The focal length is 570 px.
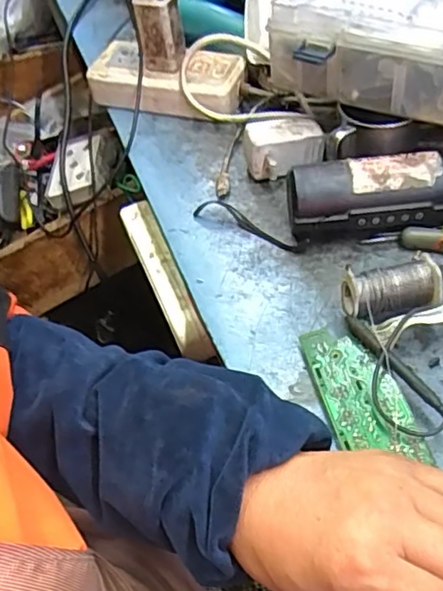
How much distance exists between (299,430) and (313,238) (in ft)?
0.722

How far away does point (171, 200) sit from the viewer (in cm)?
55.1

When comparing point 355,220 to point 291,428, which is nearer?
point 291,428

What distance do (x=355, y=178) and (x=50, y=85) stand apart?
26.47 inches

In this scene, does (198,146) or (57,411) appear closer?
(57,411)

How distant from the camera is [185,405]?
0.295 m

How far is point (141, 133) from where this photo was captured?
634 millimetres

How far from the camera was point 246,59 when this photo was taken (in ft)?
2.074

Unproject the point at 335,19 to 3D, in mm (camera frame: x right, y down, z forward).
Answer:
(88, -194, 476)

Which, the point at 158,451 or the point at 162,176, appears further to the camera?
the point at 162,176

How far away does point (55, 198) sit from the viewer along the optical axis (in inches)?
29.00

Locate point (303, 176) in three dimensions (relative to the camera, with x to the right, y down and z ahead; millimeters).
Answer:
(66, -85, 469)

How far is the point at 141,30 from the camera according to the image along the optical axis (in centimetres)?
60.9

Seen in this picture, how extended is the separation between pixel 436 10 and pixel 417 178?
0.125m

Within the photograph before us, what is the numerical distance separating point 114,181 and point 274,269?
30.4 centimetres

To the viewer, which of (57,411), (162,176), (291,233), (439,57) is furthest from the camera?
(162,176)

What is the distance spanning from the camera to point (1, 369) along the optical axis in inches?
13.19

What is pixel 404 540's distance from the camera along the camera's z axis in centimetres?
21.9

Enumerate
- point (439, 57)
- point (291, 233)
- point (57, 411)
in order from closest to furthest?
point (57, 411) < point (439, 57) < point (291, 233)

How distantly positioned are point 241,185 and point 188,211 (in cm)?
5.7

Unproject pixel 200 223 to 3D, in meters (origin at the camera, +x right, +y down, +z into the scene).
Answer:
(-0.014, -0.055, 0.524)

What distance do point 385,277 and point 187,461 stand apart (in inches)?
8.03

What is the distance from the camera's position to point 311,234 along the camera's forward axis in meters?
0.476
